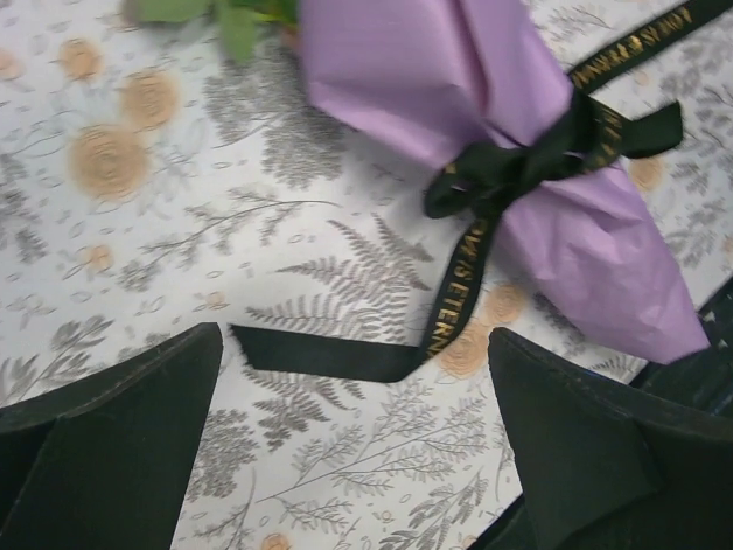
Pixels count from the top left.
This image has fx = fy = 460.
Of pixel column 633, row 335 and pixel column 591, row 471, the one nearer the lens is pixel column 591, row 471.
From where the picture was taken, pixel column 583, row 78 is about twelve inches away.
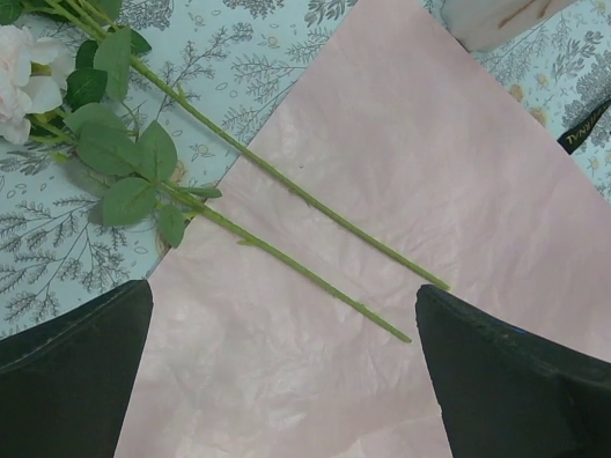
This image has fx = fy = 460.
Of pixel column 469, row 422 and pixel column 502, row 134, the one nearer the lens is pixel column 469, row 422.
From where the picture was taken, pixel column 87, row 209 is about thirteen inches away.
